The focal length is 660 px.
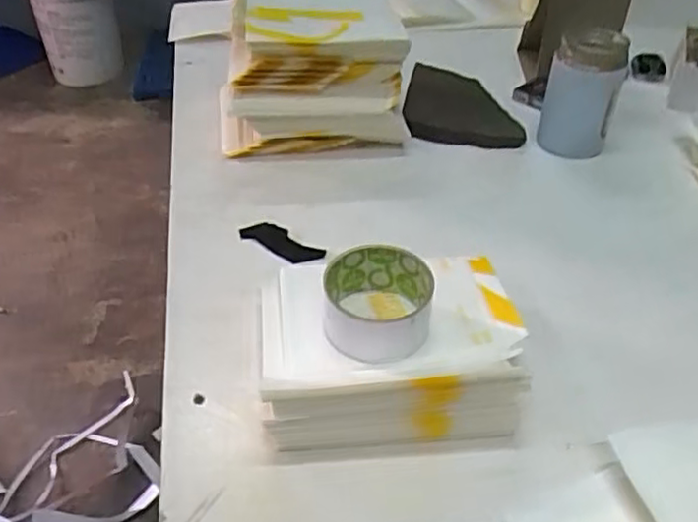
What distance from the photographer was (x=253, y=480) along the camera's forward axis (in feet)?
1.51

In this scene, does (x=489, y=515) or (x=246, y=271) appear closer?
(x=489, y=515)

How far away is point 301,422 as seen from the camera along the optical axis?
1.471ft

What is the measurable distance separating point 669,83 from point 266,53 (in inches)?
23.84

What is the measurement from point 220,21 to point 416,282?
2.640ft

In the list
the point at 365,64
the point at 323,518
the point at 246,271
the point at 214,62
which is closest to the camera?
the point at 323,518

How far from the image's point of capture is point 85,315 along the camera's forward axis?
5.037 feet

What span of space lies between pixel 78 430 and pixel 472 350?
1.05m

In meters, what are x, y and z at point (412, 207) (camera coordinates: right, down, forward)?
(0.069, -0.059, 0.739)

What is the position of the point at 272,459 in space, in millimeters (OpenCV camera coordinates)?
(-55, 141, 471)

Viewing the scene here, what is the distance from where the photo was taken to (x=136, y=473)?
47.88 inches

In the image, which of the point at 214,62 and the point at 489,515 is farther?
the point at 214,62

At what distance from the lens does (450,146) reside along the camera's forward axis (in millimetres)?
831

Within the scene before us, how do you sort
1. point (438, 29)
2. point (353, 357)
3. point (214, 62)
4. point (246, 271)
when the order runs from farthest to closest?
point (438, 29) > point (214, 62) > point (246, 271) > point (353, 357)

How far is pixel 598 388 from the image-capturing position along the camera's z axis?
529 mm

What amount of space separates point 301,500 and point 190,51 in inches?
33.38

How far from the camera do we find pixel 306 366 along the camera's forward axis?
48.9cm

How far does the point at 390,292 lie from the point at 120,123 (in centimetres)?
234.5

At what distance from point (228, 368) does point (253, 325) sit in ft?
0.15

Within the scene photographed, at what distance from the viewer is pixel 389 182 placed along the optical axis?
765 mm

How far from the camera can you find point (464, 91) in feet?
3.00

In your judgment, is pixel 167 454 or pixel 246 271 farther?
pixel 246 271

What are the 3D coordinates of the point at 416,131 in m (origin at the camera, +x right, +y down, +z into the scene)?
(0.086, -0.167, 0.855)
